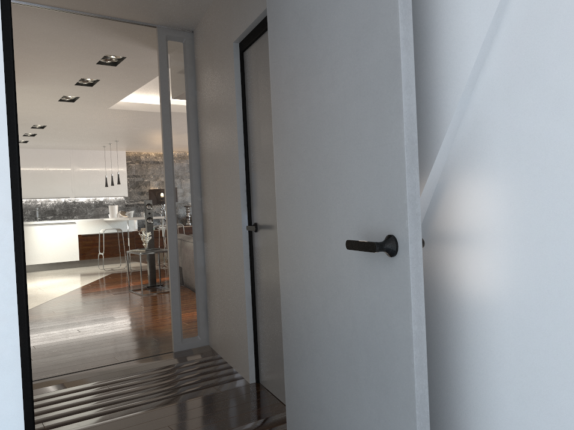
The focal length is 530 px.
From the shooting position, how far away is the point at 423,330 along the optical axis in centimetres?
133

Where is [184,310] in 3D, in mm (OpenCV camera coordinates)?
(-795, 744, 4246)

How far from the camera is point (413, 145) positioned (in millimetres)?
1316

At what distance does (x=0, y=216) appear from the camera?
164 centimetres

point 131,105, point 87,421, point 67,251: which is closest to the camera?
point 87,421

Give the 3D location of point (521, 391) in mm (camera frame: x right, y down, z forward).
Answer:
(557, 421, 1209)

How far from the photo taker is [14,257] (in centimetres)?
166

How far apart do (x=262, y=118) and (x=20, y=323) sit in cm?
171

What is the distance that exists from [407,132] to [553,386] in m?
0.68

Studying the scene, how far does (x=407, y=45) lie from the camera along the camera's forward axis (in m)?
1.31

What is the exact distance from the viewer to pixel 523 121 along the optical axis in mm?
1161

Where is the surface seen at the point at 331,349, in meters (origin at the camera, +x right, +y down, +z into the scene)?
(0.15, 0.45, 1.76)

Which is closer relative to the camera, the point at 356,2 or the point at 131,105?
the point at 356,2

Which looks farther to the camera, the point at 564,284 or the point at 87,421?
the point at 87,421

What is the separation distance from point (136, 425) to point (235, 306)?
96 cm

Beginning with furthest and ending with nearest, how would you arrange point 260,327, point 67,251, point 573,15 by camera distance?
point 67,251
point 260,327
point 573,15

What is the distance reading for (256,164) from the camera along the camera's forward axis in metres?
3.15

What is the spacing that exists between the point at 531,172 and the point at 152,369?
3.22m

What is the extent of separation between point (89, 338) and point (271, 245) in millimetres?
2674

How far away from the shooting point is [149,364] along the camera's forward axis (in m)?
3.91

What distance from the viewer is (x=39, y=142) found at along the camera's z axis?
10.6 meters

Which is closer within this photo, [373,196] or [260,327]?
[373,196]

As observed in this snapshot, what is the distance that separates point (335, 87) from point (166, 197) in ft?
9.03
